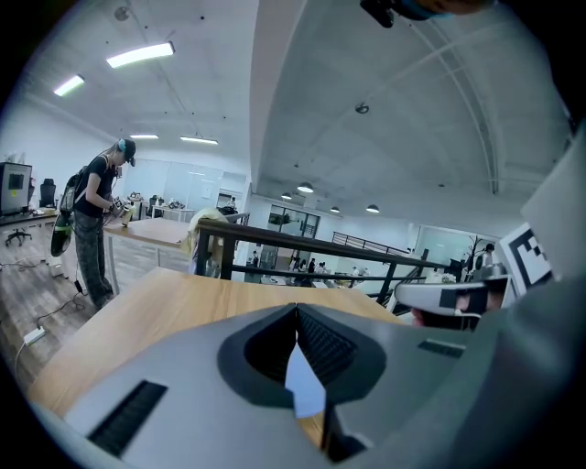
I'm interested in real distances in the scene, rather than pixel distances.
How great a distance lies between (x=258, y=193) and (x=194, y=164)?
10.683 feet

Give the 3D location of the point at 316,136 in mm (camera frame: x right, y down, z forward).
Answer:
(588, -2526, 3018)

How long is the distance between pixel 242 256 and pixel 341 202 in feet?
19.129

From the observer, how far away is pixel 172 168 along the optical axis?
137.14 inches

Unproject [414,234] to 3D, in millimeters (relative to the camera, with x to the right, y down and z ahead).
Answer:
(4600, -18, 4231)

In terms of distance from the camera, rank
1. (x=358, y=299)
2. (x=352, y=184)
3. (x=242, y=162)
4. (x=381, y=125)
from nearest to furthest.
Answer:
(x=358, y=299)
(x=381, y=125)
(x=242, y=162)
(x=352, y=184)

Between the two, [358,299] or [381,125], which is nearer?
[358,299]

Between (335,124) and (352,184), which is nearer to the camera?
(335,124)

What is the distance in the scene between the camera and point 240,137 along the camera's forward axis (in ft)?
11.856

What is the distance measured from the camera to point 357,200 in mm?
6055

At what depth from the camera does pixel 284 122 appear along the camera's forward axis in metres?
2.723

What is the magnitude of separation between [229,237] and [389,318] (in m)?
0.906

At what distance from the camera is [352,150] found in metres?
3.213

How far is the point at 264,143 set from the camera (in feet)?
6.190

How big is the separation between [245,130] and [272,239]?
429.9cm

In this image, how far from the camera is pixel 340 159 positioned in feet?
12.382

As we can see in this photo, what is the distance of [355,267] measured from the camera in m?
5.747

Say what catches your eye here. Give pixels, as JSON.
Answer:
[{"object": "plate", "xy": [305, 389]}]
